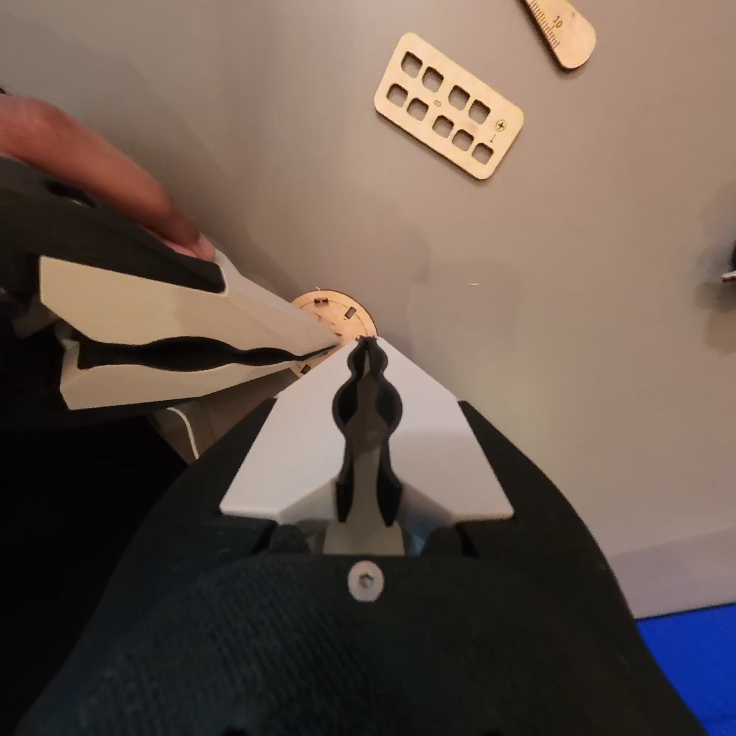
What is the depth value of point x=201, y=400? 18.9 cm
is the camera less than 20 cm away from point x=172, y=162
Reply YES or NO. YES
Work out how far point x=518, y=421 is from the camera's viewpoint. 16.8 cm
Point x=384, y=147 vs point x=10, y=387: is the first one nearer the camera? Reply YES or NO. NO
